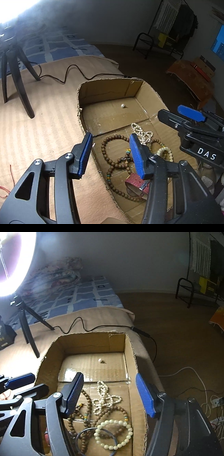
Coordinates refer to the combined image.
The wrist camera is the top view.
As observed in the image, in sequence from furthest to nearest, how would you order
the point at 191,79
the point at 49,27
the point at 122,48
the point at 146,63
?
1. the point at 122,48
2. the point at 146,63
3. the point at 191,79
4. the point at 49,27

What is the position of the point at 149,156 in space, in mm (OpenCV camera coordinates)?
(30, 36, 77)

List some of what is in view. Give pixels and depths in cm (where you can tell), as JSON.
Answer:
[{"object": "pink glitter band", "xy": [137, 181]}, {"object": "red thread", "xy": [3, 189]}, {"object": "white pearl necklace", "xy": [142, 132]}, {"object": "pale green bead bracelet", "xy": [166, 151]}, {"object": "lone pearl earring", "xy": [123, 105], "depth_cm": 25.7}, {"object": "black tripod", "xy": [15, 75]}]

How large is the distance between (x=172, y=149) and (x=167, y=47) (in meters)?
2.092

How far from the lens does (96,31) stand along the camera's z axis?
118.5cm

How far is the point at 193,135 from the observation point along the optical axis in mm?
78

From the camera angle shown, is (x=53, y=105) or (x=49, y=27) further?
(x=49, y=27)

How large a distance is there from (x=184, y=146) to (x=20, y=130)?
0.277 meters

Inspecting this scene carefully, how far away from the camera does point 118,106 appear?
255 mm

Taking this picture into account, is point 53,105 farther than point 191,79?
No

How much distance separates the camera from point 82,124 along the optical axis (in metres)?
0.141

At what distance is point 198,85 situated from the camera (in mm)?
998

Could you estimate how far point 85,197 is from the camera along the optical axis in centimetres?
13.1

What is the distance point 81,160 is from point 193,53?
3020 mm

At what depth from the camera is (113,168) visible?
168 mm

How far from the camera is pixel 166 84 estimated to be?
1.124m

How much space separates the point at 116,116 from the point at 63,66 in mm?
257

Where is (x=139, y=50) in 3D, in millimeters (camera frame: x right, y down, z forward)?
(506, -1107, 1630)
